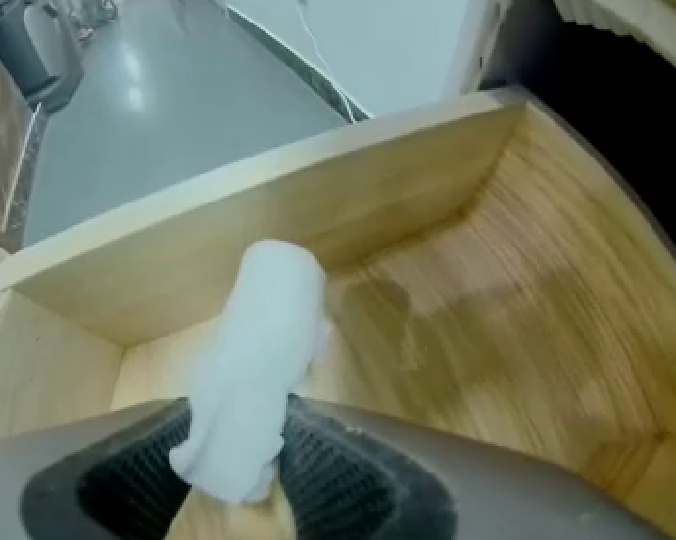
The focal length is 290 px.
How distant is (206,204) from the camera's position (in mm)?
92

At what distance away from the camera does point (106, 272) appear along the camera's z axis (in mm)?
89

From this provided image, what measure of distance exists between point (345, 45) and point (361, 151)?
1.043 meters

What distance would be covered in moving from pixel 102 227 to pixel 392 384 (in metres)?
0.163

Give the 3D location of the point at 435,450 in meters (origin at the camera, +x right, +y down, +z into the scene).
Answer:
(0.027, 0.045, 0.071)

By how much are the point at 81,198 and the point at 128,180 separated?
0.192 metres

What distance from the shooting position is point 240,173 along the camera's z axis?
3.87 inches

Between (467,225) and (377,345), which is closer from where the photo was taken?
(377,345)

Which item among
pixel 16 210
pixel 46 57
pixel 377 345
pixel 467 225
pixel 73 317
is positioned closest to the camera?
pixel 73 317

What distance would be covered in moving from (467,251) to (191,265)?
183 mm

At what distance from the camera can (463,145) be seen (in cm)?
14.9

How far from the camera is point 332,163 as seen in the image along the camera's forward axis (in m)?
0.110

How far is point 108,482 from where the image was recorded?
48mm

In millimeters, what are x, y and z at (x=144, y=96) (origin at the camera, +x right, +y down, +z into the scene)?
(-877, -856, 1078)

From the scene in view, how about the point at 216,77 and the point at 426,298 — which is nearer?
the point at 426,298

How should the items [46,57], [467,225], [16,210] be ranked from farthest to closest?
[46,57]
[16,210]
[467,225]

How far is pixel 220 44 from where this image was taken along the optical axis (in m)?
1.403

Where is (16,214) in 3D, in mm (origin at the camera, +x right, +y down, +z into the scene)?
(-1092, -195, 622)

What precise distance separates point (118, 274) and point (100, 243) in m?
0.020

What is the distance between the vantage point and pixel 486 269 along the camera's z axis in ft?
0.687

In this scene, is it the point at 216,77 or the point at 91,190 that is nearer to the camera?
the point at 91,190

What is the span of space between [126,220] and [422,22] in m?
0.834

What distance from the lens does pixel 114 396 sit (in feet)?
0.441
